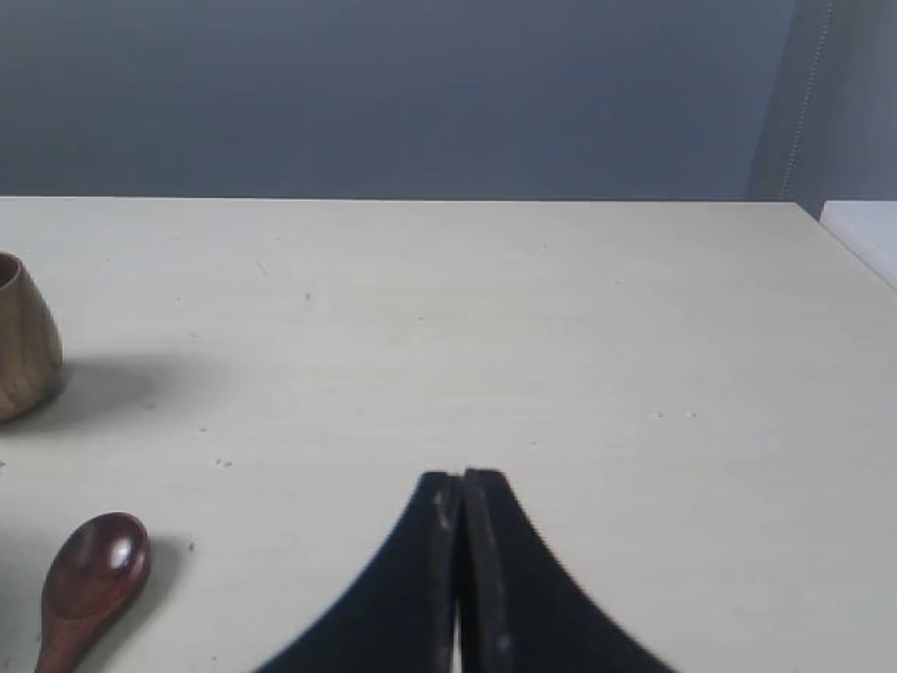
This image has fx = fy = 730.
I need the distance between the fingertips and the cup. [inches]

Roughly 13.9 in.

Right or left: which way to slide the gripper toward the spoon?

Left.

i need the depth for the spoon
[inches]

Roughly 12.1 in.

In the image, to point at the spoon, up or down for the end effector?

Down.

